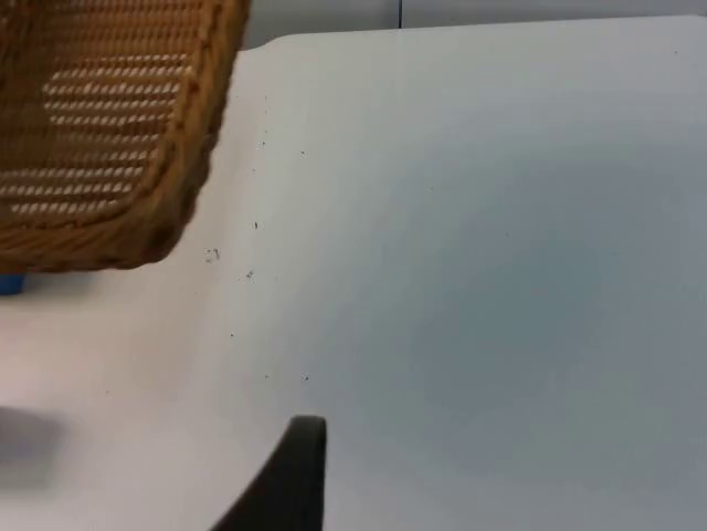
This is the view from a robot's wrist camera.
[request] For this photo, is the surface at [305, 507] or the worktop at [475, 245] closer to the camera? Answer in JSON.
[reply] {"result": "surface at [305, 507]"}
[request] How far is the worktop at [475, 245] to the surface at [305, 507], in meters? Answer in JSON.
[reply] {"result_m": 0.464}
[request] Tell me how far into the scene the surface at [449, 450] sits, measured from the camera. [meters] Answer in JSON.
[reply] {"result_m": 0.416}
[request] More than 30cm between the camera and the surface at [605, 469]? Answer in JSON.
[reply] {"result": true}
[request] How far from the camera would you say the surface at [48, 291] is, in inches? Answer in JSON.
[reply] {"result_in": 20.2}
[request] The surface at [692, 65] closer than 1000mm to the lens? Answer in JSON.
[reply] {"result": true}
